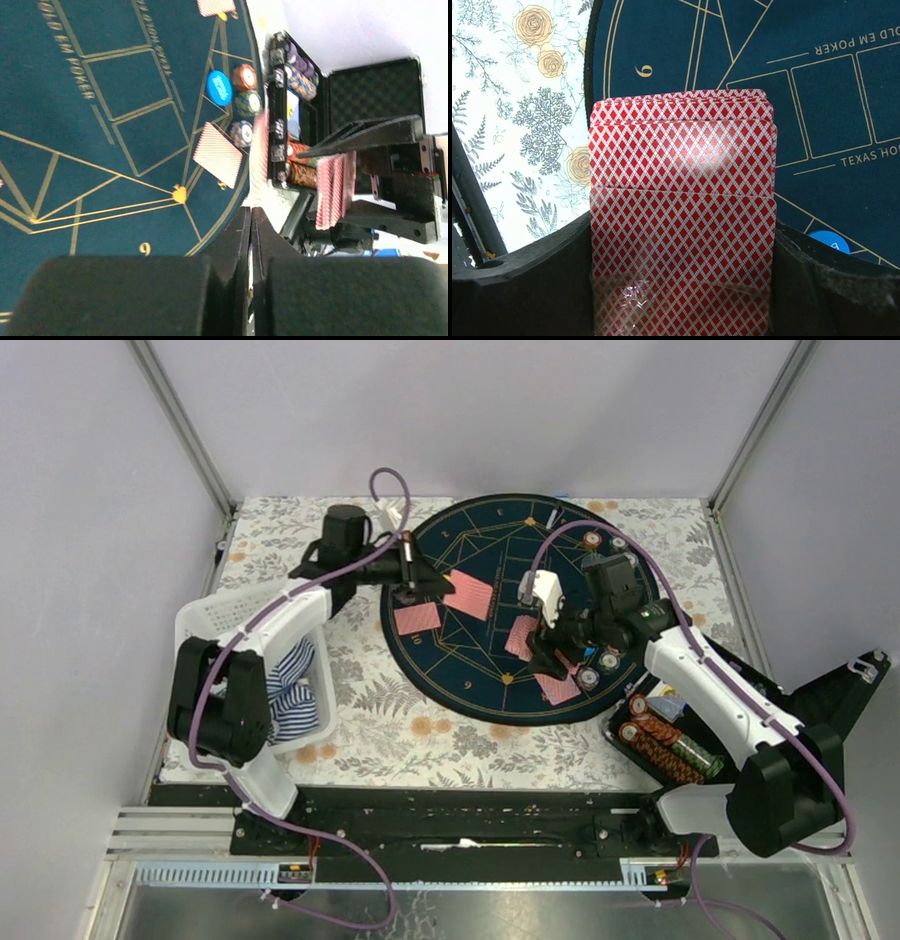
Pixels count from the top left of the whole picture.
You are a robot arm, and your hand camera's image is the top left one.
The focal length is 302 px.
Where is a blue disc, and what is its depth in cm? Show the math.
Pixel: (219, 87)
Edge pixels: (219, 71), (219, 106)
Apparent size = 106 - 71 = 35 px
Real size ~ 5.2 cm
Distance = focal length * real size / apparent size = 302 * 5.2 / 35 = 44.9 cm
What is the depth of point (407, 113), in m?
0.65
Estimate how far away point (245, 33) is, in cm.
51.4
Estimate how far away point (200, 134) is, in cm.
40.8
